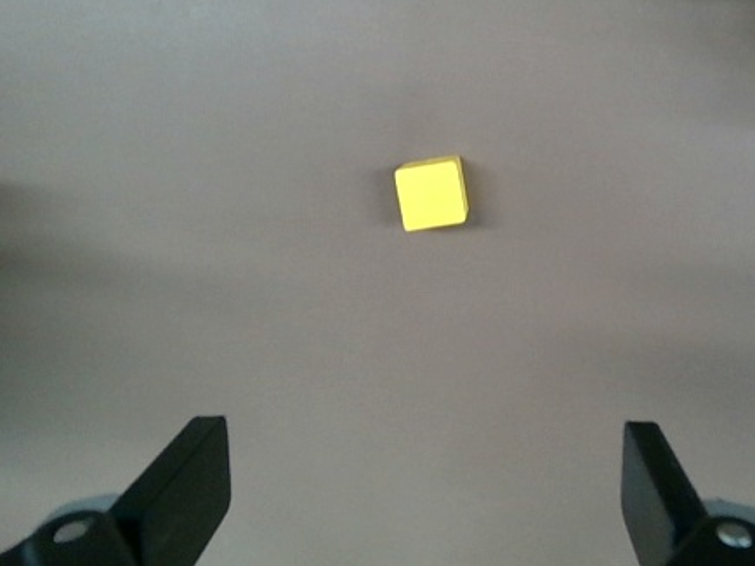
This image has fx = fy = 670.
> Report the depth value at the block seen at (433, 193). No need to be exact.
roughly 53 cm
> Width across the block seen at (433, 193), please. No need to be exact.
roughly 6 cm
